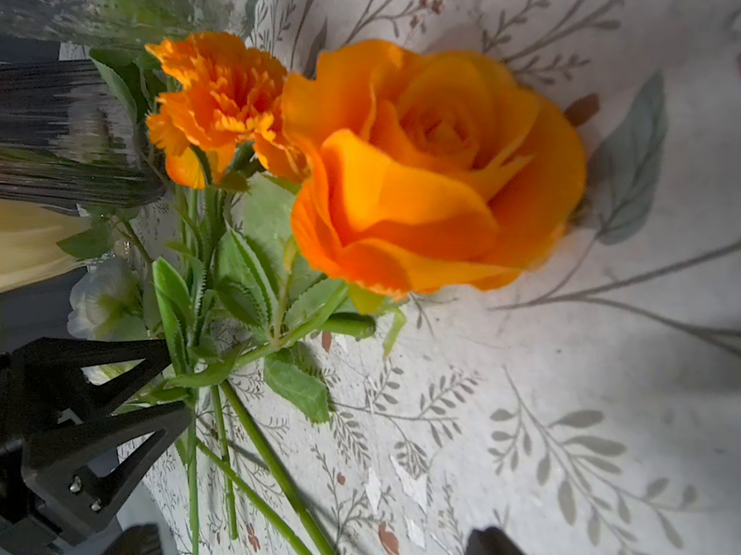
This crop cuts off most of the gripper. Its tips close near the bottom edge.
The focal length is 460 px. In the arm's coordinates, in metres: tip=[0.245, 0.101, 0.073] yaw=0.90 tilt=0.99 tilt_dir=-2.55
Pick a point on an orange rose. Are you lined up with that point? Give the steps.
Orange rose: pixel (443, 188)
Going straight down, the gripper lands at: (518, 446)
Gap right in the image ≈ 0.005 m (measured in the arm's xy plane; from this camera angle, the point appears left of the landing spot)
Gap up in the image ≈ 0.068 m
Image right, in the arm's axes = (cos(yaw), sin(yaw)) = (cos(0.90), sin(0.90)) = (0.622, 0.783)
Image up, in the arm's axes = (-sin(yaw), cos(yaw)) = (-0.783, 0.622)
Move = gap right * image right + gap up * image up = 0.005 * (0.622, 0.783) + 0.068 * (-0.783, 0.622) = (-0.050, 0.046) m
Goal = tip + move = (0.245, 0.101) + (-0.050, 0.046) = (0.195, 0.147) m
Length of the move = sqrt((-0.050)^2 + 0.046^2) = 0.068 m
Lined up (within 0.02 m)? 0.068 >= 0.02, so no
